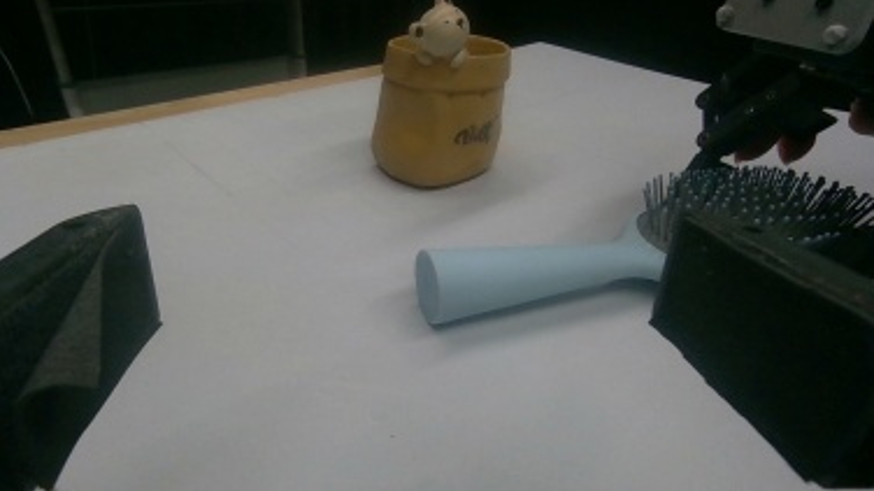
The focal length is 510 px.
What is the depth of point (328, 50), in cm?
180.9
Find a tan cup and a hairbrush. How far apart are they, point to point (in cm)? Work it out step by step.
Tan cup: pixel (438, 122), depth ≈ 28.8 cm
Hairbrush: pixel (475, 282), depth ≈ 19.8 cm
Difference in the image plane ≈ 8.7 cm
Depth difference = 28.8 − 19.8 = 9.0 cm
Straight-line distance = √(difference in the image plane² + depth difference²) = √(8.7² + 9.0²) = 12.5 cm
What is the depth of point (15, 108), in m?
1.37
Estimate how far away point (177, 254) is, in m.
0.25
